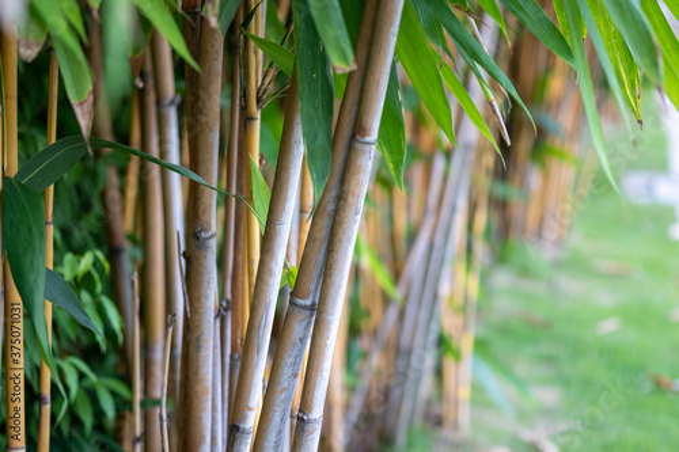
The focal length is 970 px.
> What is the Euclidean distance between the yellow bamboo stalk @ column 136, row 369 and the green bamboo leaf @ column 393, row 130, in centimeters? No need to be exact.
57 cm
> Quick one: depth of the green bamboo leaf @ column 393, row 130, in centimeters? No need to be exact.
120 cm
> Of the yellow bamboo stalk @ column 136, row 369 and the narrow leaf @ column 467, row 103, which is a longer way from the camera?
The yellow bamboo stalk
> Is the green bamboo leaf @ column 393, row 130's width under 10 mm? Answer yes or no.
No
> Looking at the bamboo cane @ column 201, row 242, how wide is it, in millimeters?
32 mm
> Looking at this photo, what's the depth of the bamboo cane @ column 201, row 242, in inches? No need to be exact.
49 in
